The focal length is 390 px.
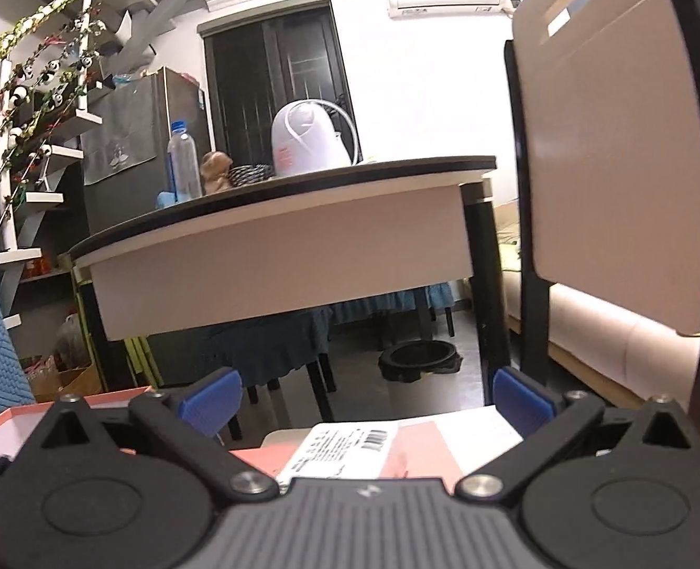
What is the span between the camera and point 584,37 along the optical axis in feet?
0.779

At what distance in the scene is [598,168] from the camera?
0.896 ft

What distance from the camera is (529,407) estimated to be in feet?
0.329

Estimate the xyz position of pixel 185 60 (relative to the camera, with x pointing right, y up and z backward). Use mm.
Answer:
(-1134, 1508, -2177)

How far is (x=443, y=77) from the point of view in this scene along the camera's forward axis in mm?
2157

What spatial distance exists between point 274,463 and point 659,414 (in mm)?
391

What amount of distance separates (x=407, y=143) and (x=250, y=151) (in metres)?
1.009

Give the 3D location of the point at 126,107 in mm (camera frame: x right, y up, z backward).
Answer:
(-1210, 934, -1690)

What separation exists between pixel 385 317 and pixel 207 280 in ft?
5.057

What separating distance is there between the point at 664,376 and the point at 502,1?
2557 millimetres

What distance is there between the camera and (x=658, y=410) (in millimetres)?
66

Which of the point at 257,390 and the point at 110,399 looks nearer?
the point at 110,399

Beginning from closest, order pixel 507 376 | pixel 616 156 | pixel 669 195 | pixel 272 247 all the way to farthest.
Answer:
pixel 507 376 < pixel 669 195 < pixel 616 156 < pixel 272 247

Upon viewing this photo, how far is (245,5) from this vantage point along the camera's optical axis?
2088 millimetres

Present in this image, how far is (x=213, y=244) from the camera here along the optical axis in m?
0.580

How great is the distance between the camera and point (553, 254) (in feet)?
1.274

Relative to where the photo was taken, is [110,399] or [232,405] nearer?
[232,405]

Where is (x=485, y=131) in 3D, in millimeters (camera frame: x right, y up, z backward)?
(835, 952, -2200)

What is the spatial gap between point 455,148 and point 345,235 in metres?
1.940

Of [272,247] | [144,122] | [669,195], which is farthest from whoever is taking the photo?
[144,122]

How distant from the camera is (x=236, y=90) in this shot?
2.303 metres

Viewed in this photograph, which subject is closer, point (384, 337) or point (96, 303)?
point (96, 303)

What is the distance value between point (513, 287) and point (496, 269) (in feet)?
2.925
